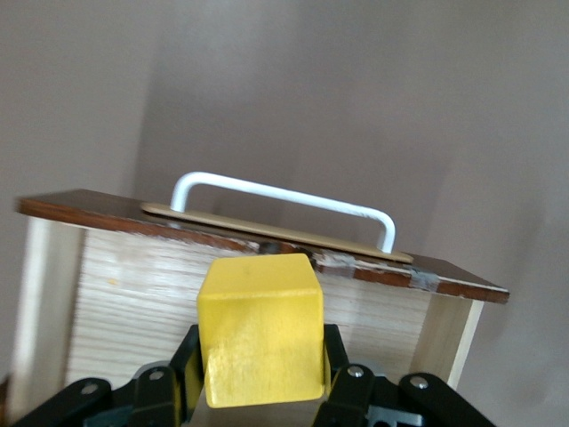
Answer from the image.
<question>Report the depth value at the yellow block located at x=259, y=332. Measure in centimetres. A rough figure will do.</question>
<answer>I'd estimate 13 cm.</answer>
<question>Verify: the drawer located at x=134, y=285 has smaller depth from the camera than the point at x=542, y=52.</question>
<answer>yes</answer>
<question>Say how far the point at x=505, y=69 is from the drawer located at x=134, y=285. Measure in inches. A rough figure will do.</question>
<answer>They're about 18 in apart.</answer>
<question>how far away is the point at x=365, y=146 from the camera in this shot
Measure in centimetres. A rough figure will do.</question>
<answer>40 cm from the camera.</answer>
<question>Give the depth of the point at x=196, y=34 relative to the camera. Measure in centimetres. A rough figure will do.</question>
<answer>Approximately 35 cm.</answer>
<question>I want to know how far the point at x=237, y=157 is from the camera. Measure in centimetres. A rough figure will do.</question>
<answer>38 cm.</answer>
